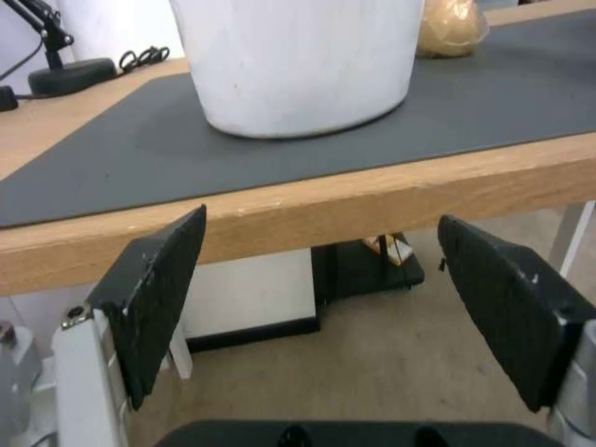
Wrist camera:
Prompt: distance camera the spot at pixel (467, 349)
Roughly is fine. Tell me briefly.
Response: I'd estimate 100cm.

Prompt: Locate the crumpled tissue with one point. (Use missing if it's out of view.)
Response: missing

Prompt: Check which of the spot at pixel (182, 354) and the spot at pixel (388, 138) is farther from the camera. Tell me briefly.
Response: the spot at pixel (182, 354)

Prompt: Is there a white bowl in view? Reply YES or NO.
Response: YES

